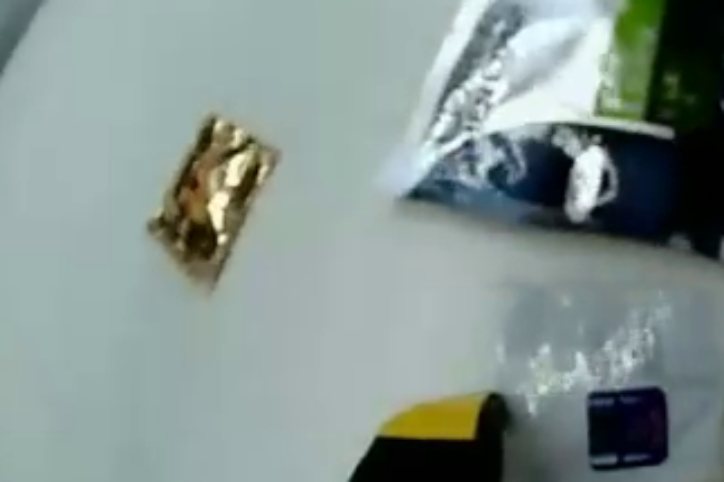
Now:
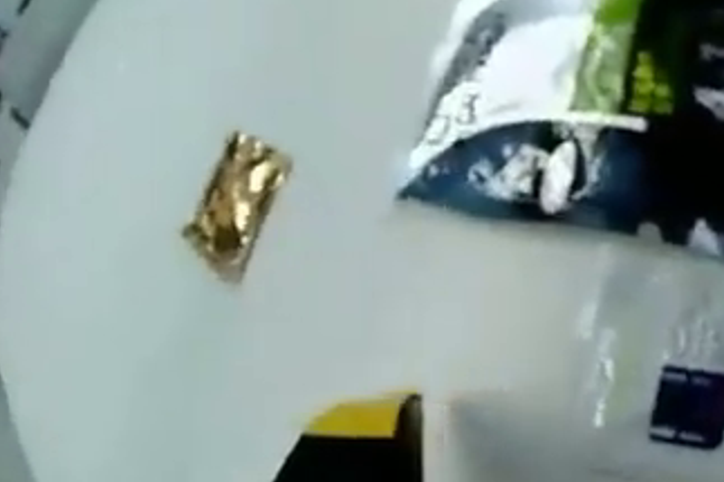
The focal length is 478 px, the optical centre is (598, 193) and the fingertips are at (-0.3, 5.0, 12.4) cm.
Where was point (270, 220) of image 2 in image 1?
[251, 217]
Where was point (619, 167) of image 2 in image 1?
[646, 175]
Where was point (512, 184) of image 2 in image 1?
[532, 188]
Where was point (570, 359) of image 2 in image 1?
[590, 373]
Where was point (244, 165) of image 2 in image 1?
[221, 155]
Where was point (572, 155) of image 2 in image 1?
[598, 161]
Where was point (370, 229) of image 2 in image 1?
[367, 230]
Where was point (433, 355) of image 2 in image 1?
[441, 369]
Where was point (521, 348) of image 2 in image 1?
[539, 361]
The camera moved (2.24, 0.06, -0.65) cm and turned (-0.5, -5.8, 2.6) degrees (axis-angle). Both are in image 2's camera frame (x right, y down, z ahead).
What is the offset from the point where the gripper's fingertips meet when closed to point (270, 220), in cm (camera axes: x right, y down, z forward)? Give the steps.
Same point in image 1: (251, 217)
Lens distortion: large, but it mostly cancels out here
Without the rotation = (251, 217) rotated by (0.5, 5.8, -2.6) degrees = (321, 225)
Shift in x = 321 − 270 = 51 px
Pixels from centre = 321 − 598 = -277 px
Depth = (focal length × move right − pixels from centre × move ahead) / shift = (478 × 2.24 − (-277) × (-0.65)) / 51 = (1070.72 − 180.05) / 51 = 890.67 / 51 = 17.5 cm
Right of the camera ≈ -14.6 cm
Down from the camera ≈ 1.2 cm
Offset = (right, down, depth) − fingertips = (-14.6, 1.2, 17.5) − (-0.3, 5.0, 12.4) = (-14.3, -3.8, 5.1) cm
Would closing now pinch that exact spot? no
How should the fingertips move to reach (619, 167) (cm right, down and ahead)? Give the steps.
Same point in image 1: (646, 175)
Lens distortion: small
Without the rotation = (646, 175) rotated by (0.5, 5.8, -2.6) degrees = (695, 167)
Shift in x = 695 − 619 = 76 px
Pixels from centre = 695 − 598 = 97 px
Depth = (focal length × move right − pixels from centre × move ahead) / shift = (478 × 2.24 − 97 × (-0.65)) / 76 = (1070.72 − (-63.05)) / 76 = 1133.77 / 76 = 14.9 cm
Right of the camera = (x − centre x) × depth / focal length = (619 − 598) × 14.9 / 478 = 0.7 cm
Down from the camera = (y − centre y) × depth / focal length = (167 − 193) × 14.9 / 478 = -0.8 cm
Offset = (right, down, depth) − fingertips = (0.7, -0.8, 14.9) − (-0.3, 5.0, 12.4) = (1.0, -5.8, 2.5) cm
Would closing now pinch that exact spot? no
